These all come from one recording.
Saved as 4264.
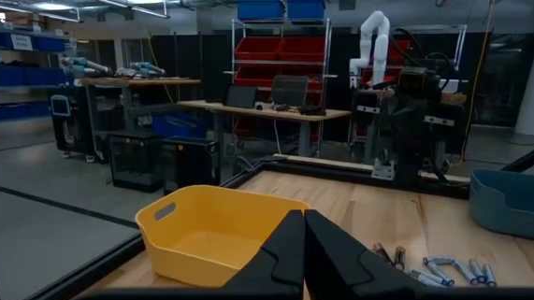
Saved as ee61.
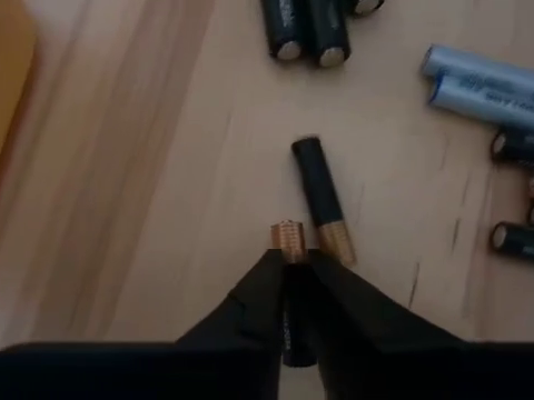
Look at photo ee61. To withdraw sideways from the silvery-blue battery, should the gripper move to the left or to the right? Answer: left
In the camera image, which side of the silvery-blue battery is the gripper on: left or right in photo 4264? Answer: left
